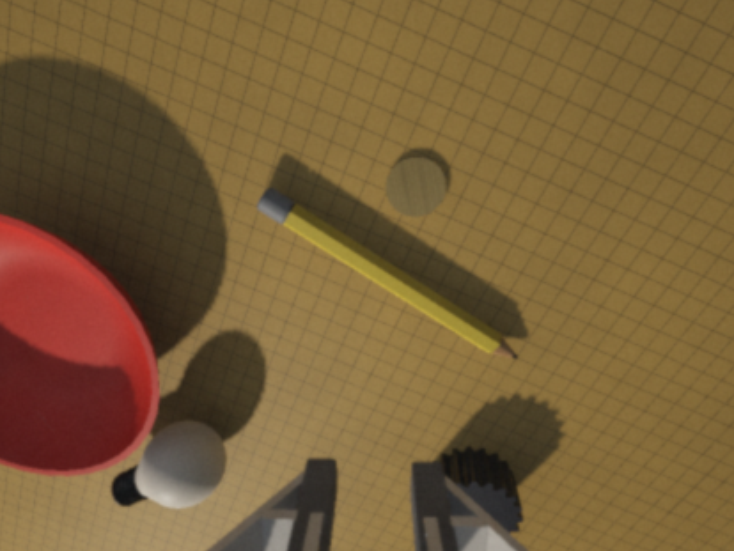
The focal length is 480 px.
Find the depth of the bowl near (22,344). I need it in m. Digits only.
0.219
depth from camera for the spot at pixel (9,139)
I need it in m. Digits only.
0.186
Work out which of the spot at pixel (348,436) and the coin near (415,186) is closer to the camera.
coin near (415,186)
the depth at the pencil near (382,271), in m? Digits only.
0.183
